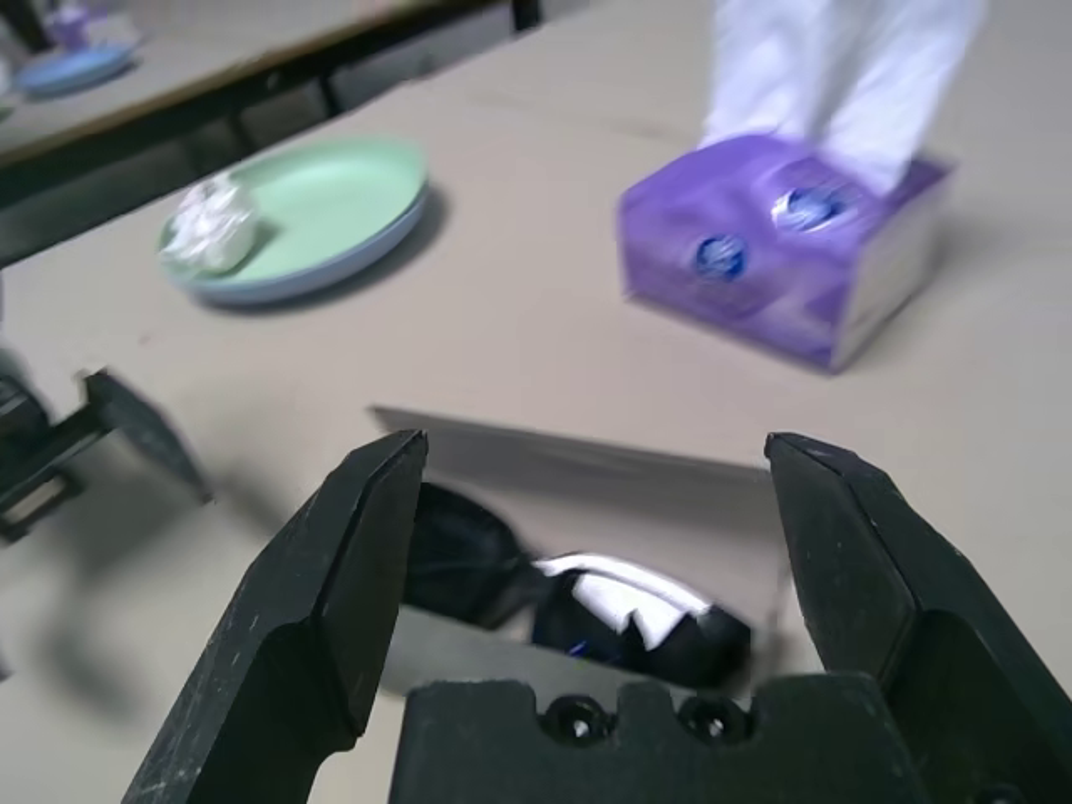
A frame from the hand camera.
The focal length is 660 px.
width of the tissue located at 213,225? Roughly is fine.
55mm
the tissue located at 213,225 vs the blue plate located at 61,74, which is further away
The blue plate
